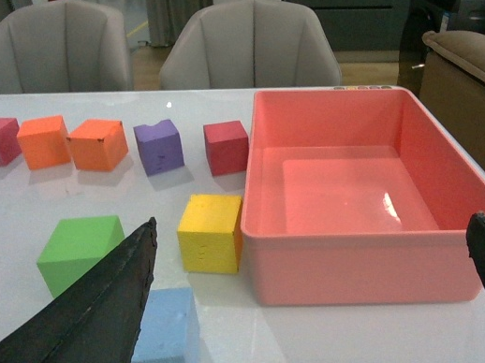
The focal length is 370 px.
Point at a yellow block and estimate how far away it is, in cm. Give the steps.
Position in the image: (210, 236)
Opposite edges: (209, 195), (209, 271)
Apparent span = 271 − 195 = 76 px
Physical span ≈ 8.4 cm
Depth = focal length × physical span / apparent span = 370 × 8.4 / 76 = 40.9 cm
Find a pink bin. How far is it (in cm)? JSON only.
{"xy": [363, 196], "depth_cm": 52.7}
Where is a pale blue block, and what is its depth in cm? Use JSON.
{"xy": [169, 334], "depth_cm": 27.9}
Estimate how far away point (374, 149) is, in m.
0.633
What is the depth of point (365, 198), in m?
0.523
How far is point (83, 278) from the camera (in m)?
0.077
